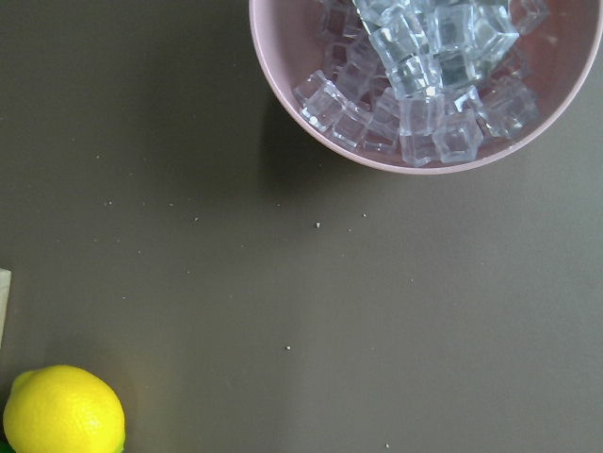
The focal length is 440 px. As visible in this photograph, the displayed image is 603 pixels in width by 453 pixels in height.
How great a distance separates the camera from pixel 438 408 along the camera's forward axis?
342mm

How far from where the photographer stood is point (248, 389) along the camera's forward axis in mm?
353

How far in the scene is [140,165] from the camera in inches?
14.28

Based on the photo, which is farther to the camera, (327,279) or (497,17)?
(327,279)

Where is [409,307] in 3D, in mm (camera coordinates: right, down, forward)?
(84, 65, 345)

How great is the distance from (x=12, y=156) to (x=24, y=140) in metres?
0.017

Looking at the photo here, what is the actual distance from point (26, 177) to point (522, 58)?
0.399 m

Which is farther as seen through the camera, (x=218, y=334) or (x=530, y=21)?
(x=218, y=334)

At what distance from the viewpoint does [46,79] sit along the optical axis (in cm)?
37.0

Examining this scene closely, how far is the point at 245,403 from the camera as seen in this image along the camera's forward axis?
353 millimetres

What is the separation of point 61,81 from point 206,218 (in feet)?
0.563

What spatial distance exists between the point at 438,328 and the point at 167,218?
236 mm

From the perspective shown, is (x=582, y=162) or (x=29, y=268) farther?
(x=29, y=268)

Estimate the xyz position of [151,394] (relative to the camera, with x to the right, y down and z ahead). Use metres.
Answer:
(-0.125, 0.139, 0.359)

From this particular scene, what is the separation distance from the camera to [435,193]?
34.5 cm

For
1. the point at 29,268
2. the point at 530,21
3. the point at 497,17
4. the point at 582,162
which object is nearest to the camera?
the point at 497,17

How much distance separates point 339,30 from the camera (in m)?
0.323

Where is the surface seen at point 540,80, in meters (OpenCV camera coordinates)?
(0.155, -0.094, 0.284)

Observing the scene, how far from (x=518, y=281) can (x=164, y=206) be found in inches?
11.40

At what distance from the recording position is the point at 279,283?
1.158ft

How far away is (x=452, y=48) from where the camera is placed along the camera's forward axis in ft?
0.842

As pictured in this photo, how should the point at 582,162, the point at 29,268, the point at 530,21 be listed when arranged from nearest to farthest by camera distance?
the point at 530,21
the point at 582,162
the point at 29,268

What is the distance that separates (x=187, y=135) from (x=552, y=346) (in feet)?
1.099
